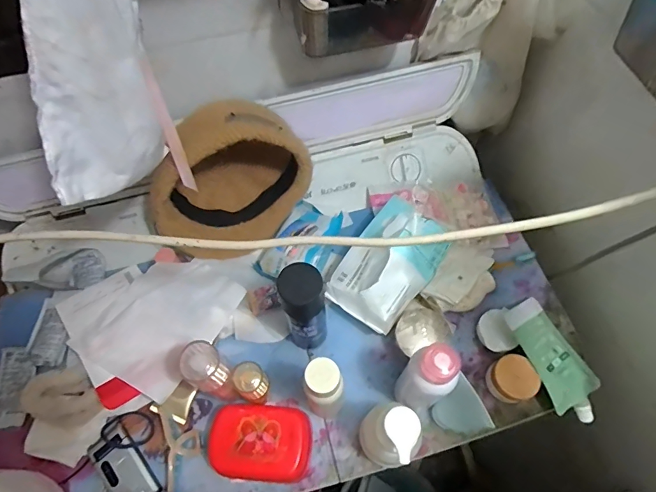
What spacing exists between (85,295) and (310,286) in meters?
0.38

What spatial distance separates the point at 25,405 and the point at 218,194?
0.41 metres

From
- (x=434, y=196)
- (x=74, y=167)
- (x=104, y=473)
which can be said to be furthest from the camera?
(x=434, y=196)

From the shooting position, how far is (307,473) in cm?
55.9

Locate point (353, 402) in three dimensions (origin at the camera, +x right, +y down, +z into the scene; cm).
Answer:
(3.4, 21.3, 59.3)

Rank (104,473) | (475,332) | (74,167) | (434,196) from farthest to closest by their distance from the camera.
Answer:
(434,196), (475,332), (104,473), (74,167)

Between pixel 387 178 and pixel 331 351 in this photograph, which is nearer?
pixel 331 351

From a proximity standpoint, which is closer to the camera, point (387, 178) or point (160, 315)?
point (160, 315)

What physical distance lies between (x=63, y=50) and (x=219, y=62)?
31.1cm

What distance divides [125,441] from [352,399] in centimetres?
30.5

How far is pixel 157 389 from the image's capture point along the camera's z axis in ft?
1.74

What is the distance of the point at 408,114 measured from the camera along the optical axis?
0.73 metres

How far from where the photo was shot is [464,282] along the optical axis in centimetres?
62.2

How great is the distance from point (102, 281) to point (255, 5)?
0.45 metres

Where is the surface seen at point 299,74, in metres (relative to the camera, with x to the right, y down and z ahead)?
(-0.043, -0.260, 0.641)

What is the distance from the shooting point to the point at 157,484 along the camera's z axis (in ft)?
1.79

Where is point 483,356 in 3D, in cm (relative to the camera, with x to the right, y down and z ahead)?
(21.6, 15.3, 61.5)

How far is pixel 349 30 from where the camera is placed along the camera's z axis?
52.7 centimetres

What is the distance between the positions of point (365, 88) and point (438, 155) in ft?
0.59

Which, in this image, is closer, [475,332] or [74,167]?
[74,167]

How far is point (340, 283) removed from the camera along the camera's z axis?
2.009ft

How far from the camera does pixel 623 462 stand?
71.8cm

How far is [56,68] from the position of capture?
31.9 centimetres
